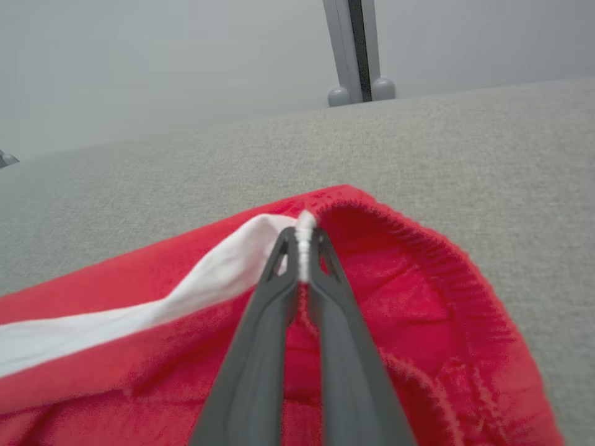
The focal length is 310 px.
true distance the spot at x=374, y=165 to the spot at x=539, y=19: 44.4 cm
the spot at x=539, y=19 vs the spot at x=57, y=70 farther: the spot at x=57, y=70
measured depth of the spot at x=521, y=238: 12.8 cm
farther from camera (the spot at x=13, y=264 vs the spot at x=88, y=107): the spot at x=88, y=107
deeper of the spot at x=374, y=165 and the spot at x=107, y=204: the spot at x=107, y=204
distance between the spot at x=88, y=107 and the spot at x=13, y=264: 58.8 cm
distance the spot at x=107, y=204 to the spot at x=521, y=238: 28.8 cm
